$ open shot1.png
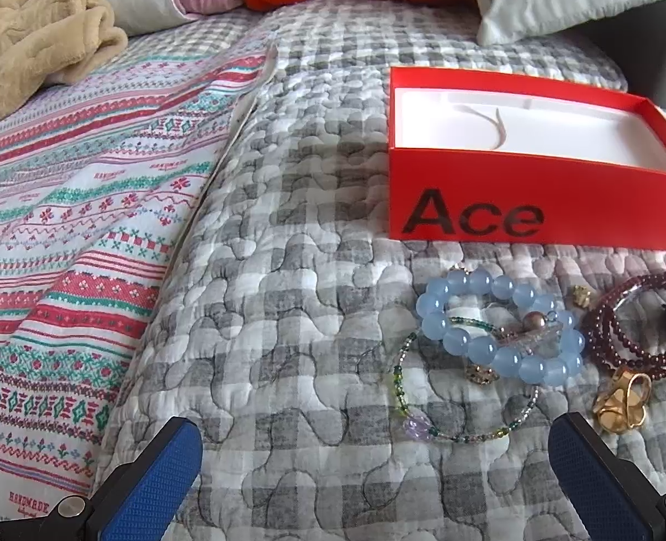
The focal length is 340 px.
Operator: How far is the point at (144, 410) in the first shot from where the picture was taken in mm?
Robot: about 172 mm
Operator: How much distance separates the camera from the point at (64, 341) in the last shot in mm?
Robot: about 250 mm
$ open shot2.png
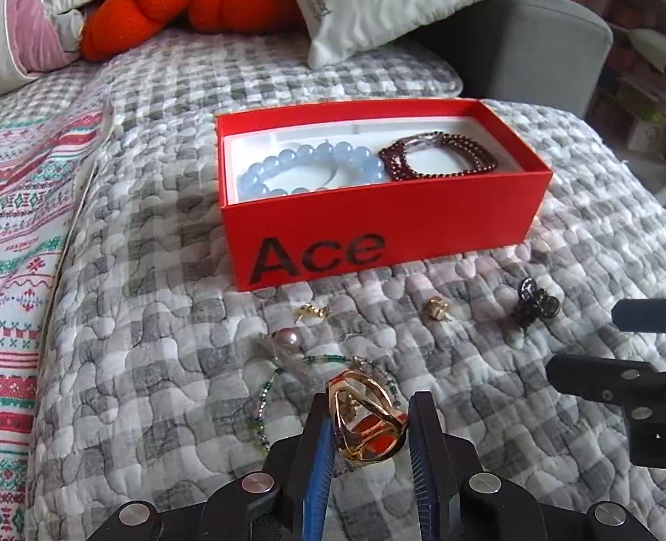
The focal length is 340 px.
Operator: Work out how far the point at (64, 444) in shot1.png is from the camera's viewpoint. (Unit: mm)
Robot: about 201 mm
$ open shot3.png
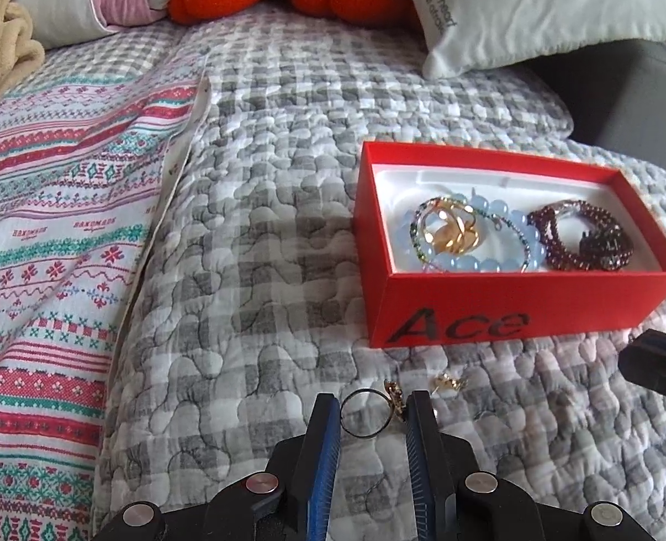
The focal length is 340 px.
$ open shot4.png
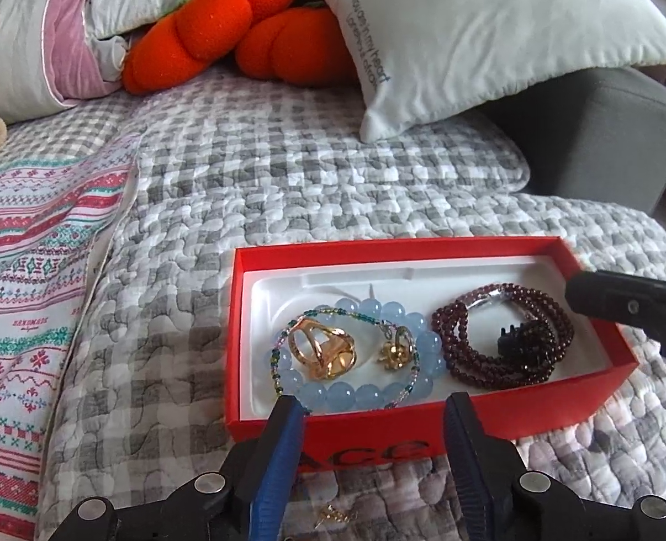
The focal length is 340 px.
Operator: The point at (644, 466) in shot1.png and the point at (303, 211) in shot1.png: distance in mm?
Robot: about 219 mm
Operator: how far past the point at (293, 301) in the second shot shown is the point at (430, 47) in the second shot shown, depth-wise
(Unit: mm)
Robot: about 334 mm
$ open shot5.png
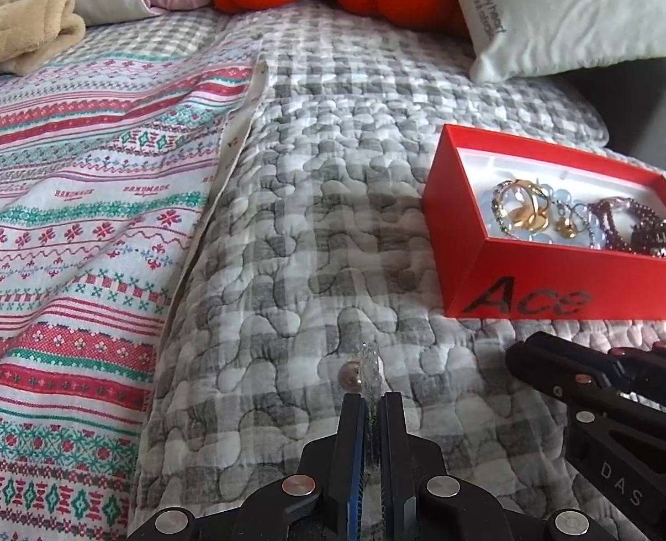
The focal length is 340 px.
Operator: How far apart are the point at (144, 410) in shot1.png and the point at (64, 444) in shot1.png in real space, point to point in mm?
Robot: about 97 mm
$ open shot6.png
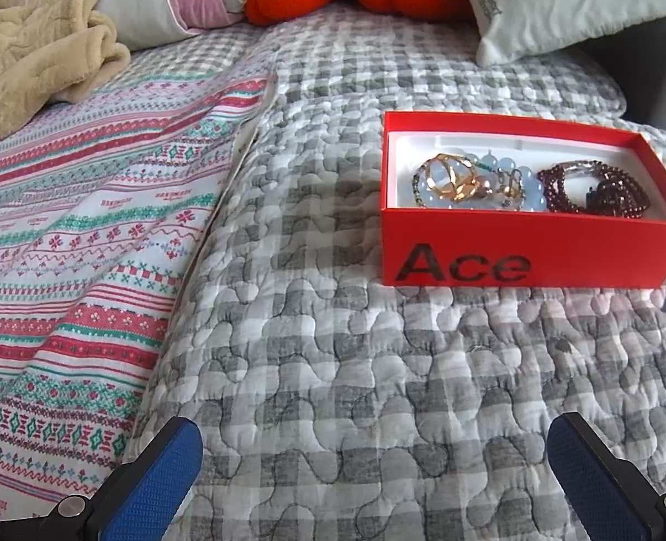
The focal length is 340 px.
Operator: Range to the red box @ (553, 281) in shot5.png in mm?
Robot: about 178 mm
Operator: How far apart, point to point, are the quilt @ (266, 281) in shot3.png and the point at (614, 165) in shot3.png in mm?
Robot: about 364 mm
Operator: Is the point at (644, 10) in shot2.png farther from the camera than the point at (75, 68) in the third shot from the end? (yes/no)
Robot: yes
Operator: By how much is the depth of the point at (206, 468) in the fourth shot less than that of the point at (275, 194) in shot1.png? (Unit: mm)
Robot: 78 mm
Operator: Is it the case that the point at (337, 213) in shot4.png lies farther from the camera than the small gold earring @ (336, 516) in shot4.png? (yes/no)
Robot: yes
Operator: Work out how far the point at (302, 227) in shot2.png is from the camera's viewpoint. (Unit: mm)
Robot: about 194 mm
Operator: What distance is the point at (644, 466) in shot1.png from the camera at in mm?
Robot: about 118 mm
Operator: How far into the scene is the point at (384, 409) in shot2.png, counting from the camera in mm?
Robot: about 115 mm
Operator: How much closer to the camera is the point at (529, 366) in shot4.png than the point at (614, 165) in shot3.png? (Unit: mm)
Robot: 174 mm
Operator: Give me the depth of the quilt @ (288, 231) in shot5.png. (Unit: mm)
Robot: about 231 mm
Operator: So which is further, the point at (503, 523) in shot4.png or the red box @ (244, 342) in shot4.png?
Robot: the red box @ (244, 342) in shot4.png
